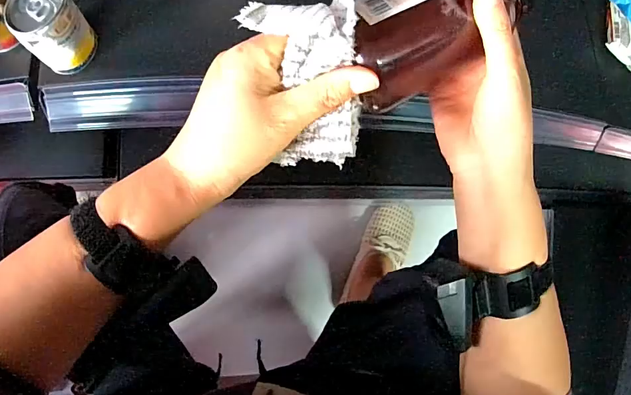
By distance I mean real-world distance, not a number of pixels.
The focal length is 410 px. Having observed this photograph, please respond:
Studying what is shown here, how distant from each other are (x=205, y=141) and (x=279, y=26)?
0.081 meters

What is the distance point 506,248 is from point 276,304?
0.567 meters

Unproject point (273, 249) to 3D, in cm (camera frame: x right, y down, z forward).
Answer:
(-7.6, 9.5, 74.9)

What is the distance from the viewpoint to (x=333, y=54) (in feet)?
0.731

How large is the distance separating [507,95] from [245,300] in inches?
24.20

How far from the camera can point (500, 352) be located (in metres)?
0.273

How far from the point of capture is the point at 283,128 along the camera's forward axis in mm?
233

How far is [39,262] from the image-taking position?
21.1 cm

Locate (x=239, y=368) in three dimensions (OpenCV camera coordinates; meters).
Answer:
(-0.142, 0.327, 0.732)

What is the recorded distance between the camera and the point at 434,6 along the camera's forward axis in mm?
223

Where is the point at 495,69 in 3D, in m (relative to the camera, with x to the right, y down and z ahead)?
(0.113, -0.080, 0.231)

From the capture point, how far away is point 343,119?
238 mm

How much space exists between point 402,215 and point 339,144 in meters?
0.594

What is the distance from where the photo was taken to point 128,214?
226 mm

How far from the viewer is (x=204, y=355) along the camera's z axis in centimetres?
71.8

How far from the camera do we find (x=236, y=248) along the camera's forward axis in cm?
72.5
